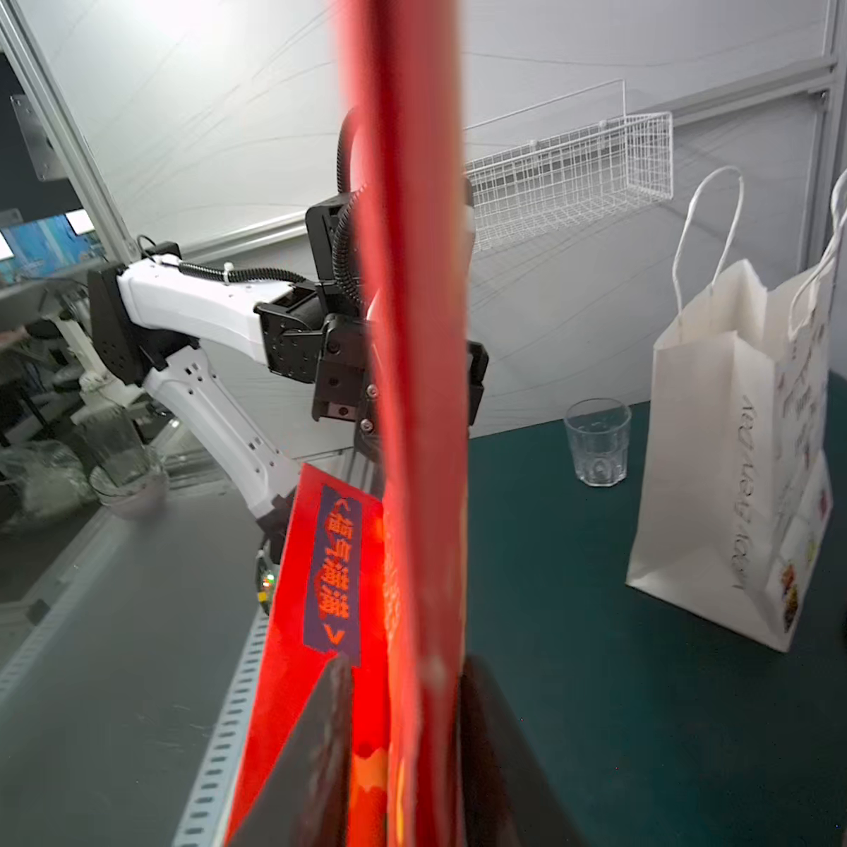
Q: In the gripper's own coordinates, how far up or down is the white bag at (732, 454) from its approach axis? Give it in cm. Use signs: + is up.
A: -11.9
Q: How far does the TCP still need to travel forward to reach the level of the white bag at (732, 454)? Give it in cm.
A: 28.2
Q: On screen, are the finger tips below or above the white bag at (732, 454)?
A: below
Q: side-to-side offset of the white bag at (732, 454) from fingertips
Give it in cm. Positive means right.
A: +27.5
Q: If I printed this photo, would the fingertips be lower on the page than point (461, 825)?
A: no
